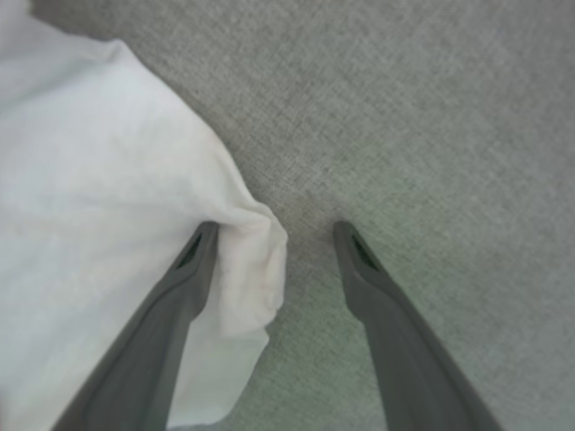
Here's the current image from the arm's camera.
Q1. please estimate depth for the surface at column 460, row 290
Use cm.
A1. 11.3

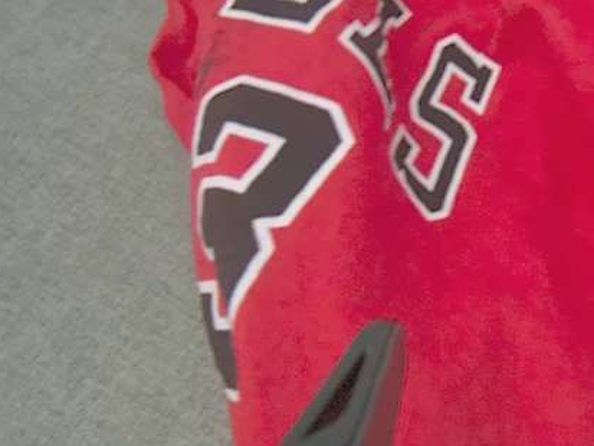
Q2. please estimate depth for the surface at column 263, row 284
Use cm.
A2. 16.2

